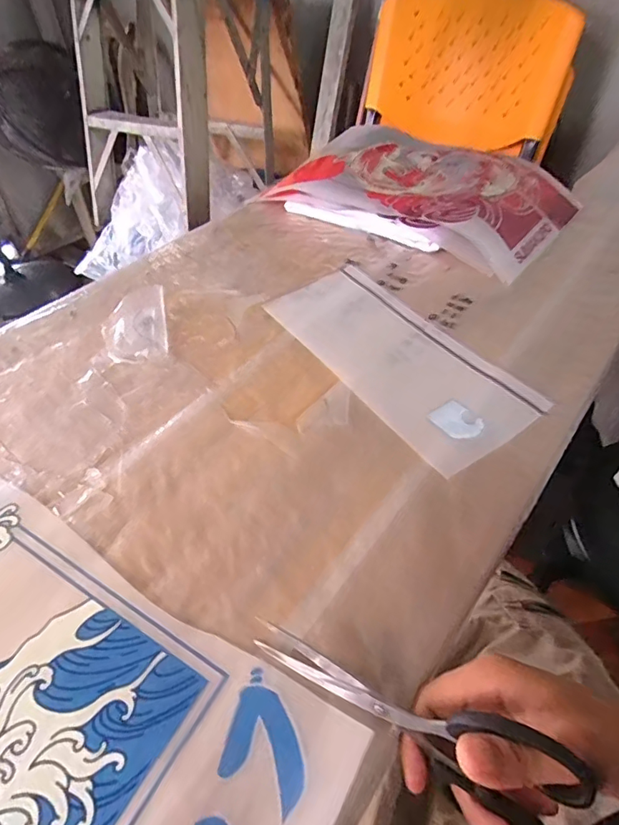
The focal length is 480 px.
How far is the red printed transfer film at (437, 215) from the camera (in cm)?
70.7
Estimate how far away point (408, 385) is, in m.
0.492
